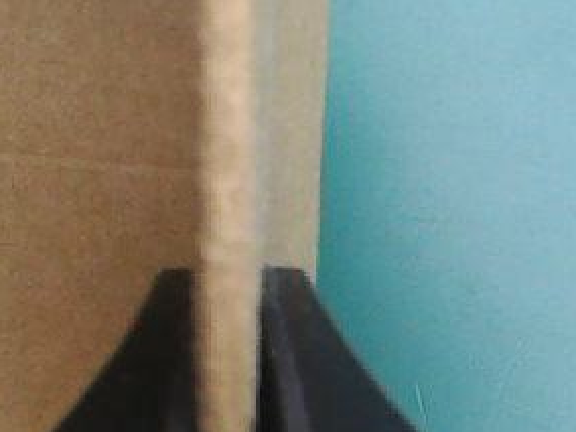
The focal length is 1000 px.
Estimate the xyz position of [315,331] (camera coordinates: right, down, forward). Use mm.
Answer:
(3, 11, 104)

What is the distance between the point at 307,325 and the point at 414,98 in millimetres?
244

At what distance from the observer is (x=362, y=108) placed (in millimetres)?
342

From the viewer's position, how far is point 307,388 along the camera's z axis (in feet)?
0.307

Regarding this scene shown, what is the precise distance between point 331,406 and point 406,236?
0.250 m

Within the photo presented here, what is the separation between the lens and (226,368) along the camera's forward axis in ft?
0.328

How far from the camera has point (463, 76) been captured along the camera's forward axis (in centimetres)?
33.9

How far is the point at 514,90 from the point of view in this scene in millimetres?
336

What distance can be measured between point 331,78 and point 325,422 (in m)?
0.265

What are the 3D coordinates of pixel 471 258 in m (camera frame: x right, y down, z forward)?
(0.059, 0.013, 0.335)

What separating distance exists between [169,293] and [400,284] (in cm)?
23.2

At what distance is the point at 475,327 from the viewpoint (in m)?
0.333

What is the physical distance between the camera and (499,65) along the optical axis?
1.106 feet

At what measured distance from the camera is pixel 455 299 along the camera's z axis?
335 mm

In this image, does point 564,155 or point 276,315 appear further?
point 564,155

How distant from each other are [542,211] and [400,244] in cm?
4.6

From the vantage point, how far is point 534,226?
33.3cm

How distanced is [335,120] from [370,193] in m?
0.027

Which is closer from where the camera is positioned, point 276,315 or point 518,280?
point 276,315

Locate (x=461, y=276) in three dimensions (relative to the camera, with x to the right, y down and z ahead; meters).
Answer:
(0.056, 0.019, 0.335)
